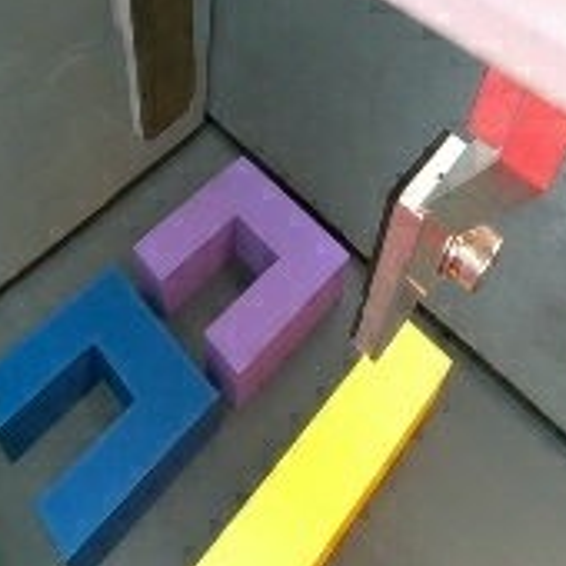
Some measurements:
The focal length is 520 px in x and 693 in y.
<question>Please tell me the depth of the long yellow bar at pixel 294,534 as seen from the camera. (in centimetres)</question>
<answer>24.4 centimetres</answer>
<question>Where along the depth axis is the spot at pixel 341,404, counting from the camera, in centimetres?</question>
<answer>28.0 centimetres</answer>
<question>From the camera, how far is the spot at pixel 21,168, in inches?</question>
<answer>13.3 inches</answer>
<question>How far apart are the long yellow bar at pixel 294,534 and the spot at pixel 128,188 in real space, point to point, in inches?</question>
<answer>9.6 inches</answer>
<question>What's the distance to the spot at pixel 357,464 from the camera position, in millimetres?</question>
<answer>264 millimetres</answer>
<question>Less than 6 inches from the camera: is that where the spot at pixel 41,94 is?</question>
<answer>No</answer>
